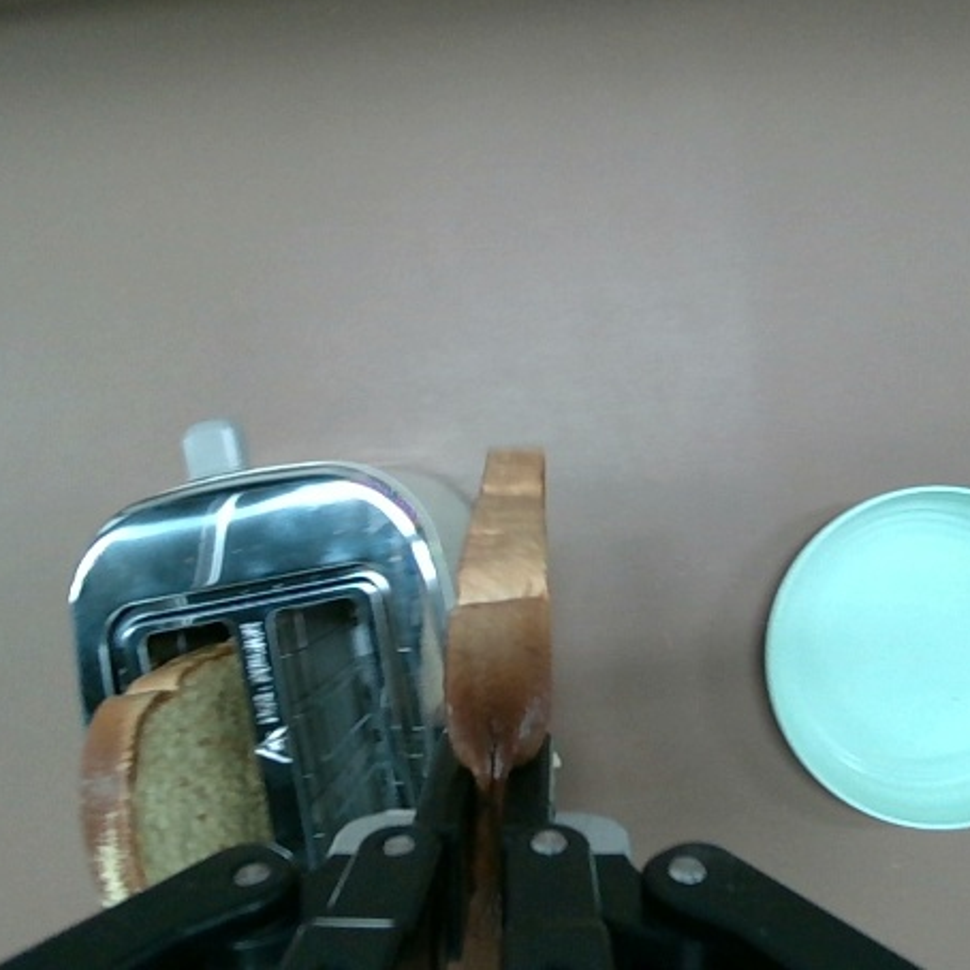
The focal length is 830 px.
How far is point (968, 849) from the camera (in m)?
0.495
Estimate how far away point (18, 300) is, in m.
0.515
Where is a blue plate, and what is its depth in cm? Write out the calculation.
Position in the image: (939, 639)
Edges: (939, 488), (939, 827)
Span in pixels = 827 − 488 = 339 px
True span ≈ 19.8 cm
Depth = focal length × true span / span in pixels = 830 × 19.8 / 339 = 48.5 cm
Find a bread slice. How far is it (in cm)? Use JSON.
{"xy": [176, 793], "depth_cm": 29.9}
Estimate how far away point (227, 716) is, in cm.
33.7
